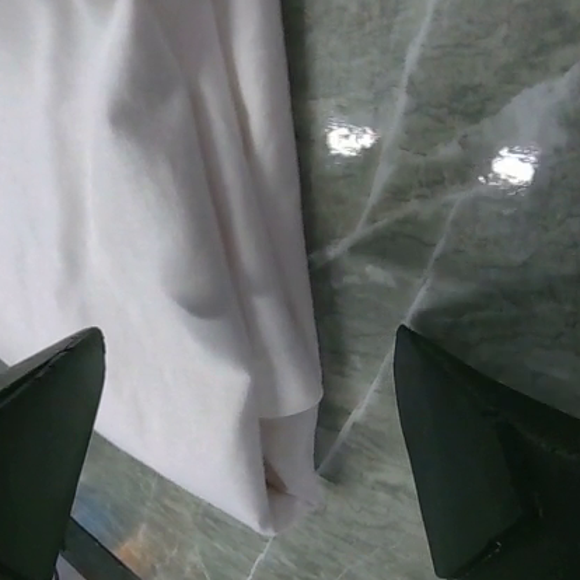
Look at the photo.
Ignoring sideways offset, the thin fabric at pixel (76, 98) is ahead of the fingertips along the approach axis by 4.5 cm.
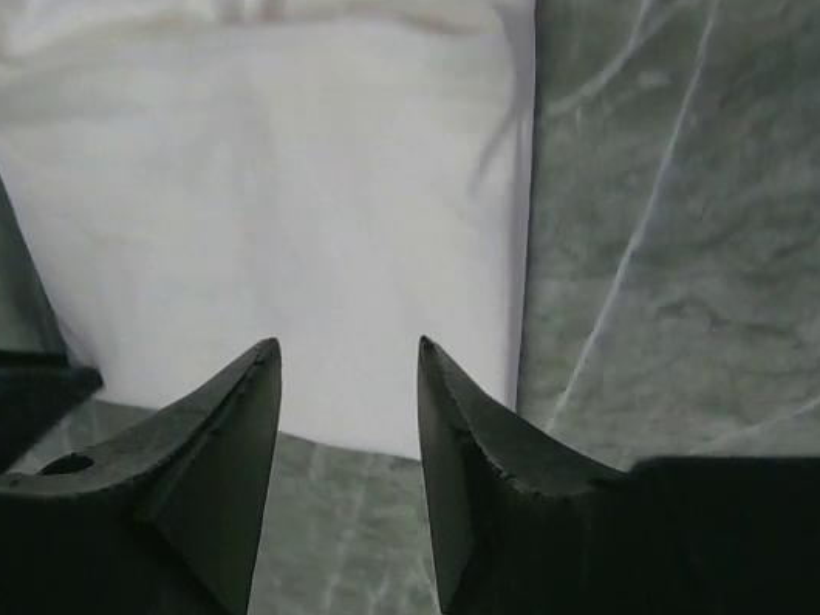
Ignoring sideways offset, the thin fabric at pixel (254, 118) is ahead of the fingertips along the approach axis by 10.7 cm.
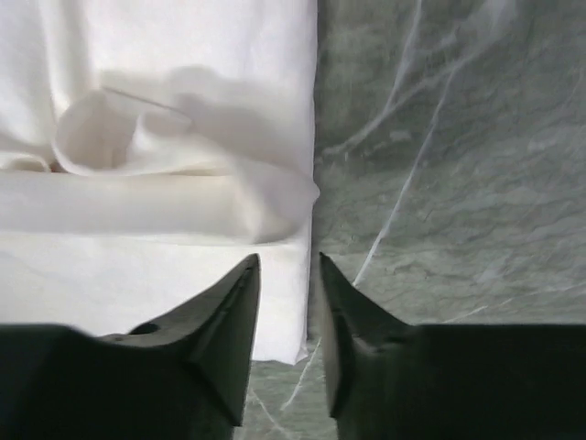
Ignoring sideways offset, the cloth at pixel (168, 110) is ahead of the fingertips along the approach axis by 4.4 cm.
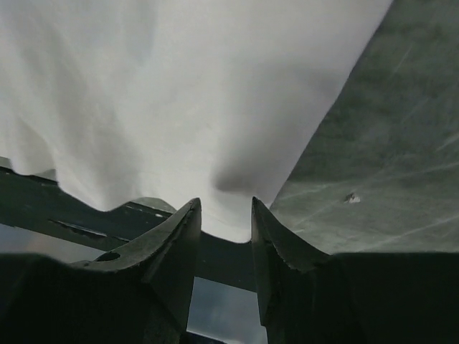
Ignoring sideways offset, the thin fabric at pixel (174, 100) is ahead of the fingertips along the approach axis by 2.8 cm.
